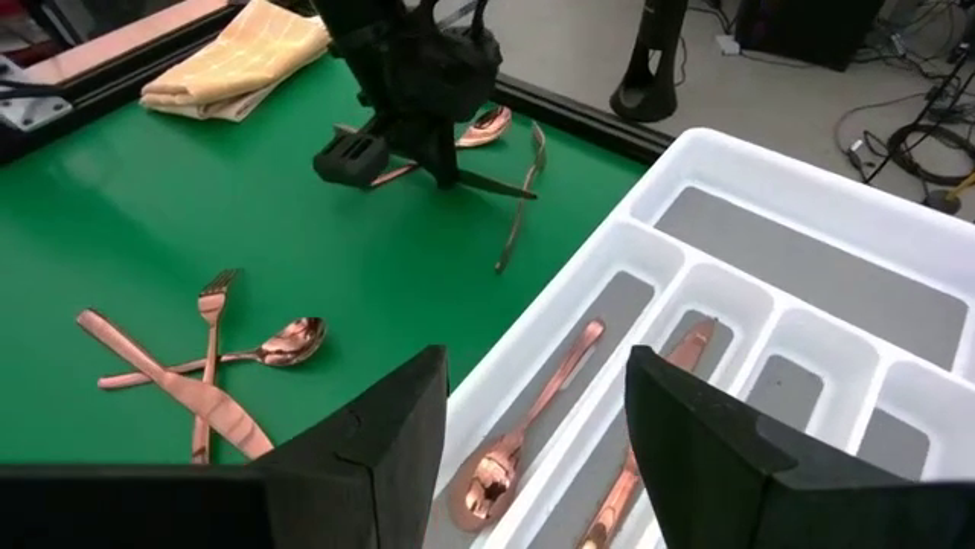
If this photo were rotated a full 360 degrees, would the copper spoon at (492,122) end up to the left or right of the fork at (210,302)?
Answer:
right
If we want the copper spoon at (492,122) and the knife at (198,395) less likely to touch, which way should the knife at (198,395) be nudged sideways in the picture, left or right?
Answer:
left
Which of the knife at (198,395) or the copper spoon at (492,122) could a straight wire from the camera reach using the shorter length?
Answer:
the knife
If air were blown at the knife at (198,395) from the outside inward toward the photo's middle, which way would the knife at (198,395) be pushed, left or right?
Answer:
right
